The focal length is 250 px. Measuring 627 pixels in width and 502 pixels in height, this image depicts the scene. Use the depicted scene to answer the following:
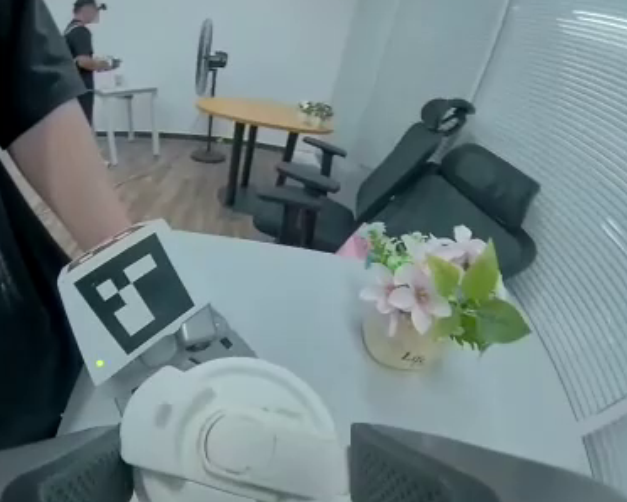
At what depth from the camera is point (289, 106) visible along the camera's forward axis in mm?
2116

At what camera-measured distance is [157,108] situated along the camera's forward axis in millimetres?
2857

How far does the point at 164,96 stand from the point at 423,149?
3350mm

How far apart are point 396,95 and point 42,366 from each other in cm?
209.9

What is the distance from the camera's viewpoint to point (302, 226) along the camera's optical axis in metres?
1.048

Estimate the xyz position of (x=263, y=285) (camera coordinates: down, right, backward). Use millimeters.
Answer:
(56, -80, -412)

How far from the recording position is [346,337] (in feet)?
1.268

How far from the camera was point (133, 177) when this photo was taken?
214.5 cm

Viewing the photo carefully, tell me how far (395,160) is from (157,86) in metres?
3.248

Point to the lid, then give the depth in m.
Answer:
[230,455], 0.063 m

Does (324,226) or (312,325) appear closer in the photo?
(312,325)

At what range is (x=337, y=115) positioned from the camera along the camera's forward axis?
2773 mm

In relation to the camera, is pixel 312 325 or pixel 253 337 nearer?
pixel 253 337

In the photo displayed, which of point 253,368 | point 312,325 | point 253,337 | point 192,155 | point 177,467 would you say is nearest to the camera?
point 177,467

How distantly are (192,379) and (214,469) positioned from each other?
3.4cm

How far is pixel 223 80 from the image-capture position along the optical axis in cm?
281.1

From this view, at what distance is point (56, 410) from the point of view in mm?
144

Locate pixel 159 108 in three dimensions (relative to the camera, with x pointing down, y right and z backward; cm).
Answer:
(-201.7, -189.5, -286.0)
